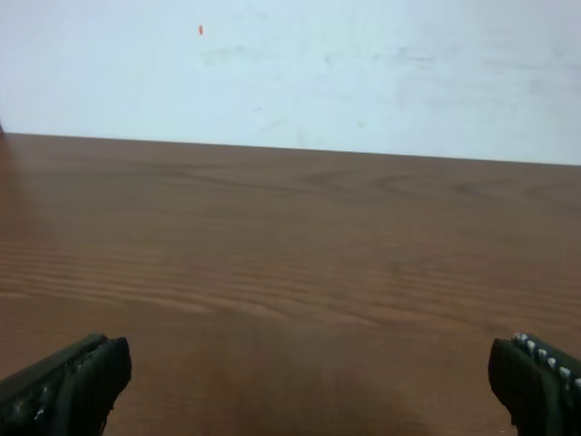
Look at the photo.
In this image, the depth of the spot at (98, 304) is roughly 0.337 m.
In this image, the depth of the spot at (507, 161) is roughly 0.582 m.
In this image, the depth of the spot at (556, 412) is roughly 0.067 m.
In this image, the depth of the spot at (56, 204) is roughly 0.474 m.
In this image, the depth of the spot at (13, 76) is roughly 0.609 m.
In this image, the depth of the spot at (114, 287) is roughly 0.354 m.
